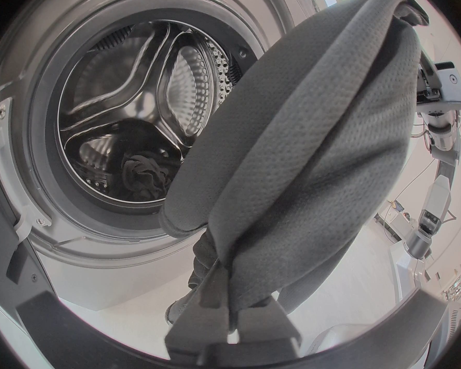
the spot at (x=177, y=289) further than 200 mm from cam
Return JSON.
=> {"value": true}
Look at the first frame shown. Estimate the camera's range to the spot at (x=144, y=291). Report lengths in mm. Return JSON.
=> {"value_mm": 298}
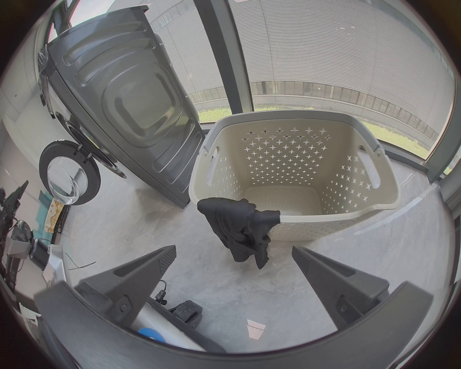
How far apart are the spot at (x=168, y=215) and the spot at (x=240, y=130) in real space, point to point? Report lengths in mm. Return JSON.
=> {"value_mm": 568}
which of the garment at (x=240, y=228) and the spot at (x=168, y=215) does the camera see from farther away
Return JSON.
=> {"value": "spot at (x=168, y=215)"}
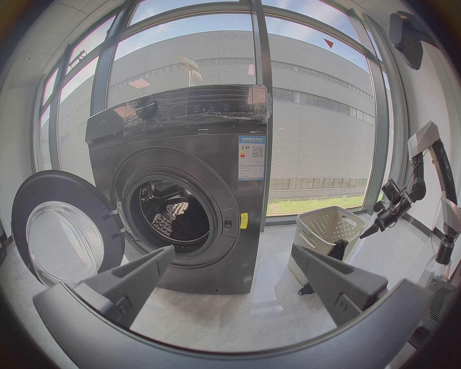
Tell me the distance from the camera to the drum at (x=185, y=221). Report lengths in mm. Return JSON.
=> {"value_mm": 526}
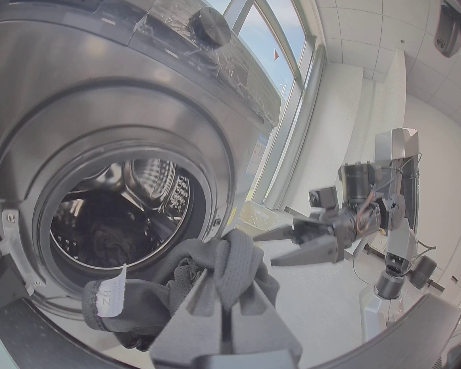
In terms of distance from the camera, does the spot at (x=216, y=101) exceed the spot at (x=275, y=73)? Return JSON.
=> {"value": false}
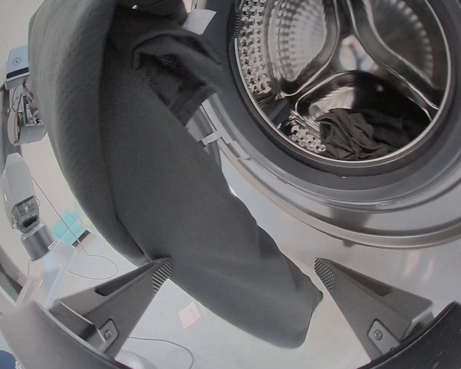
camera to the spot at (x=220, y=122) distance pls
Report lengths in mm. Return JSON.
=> {"value_mm": 277}
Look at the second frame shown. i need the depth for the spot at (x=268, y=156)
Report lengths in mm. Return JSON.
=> {"value_mm": 404}
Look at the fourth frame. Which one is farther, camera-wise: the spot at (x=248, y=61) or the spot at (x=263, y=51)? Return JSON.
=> {"value": "spot at (x=263, y=51)"}
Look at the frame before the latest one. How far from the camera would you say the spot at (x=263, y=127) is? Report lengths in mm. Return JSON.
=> {"value_mm": 347}
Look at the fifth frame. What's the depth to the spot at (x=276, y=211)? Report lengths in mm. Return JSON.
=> {"value_mm": 314}
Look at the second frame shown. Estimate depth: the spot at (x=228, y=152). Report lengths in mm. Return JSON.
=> {"value_mm": 368}
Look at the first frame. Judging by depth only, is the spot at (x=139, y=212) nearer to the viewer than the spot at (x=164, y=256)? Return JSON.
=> {"value": true}
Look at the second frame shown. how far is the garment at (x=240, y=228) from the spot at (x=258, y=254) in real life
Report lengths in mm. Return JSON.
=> {"value_mm": 172}
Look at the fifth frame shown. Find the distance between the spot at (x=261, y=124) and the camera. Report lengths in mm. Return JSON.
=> {"value_mm": 276}
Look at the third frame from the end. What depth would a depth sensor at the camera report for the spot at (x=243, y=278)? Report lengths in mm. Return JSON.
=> {"value_mm": 448}
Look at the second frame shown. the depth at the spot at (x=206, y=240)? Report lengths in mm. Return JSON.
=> {"value_mm": 506}
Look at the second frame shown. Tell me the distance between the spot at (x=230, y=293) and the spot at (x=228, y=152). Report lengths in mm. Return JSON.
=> {"value_mm": 500}
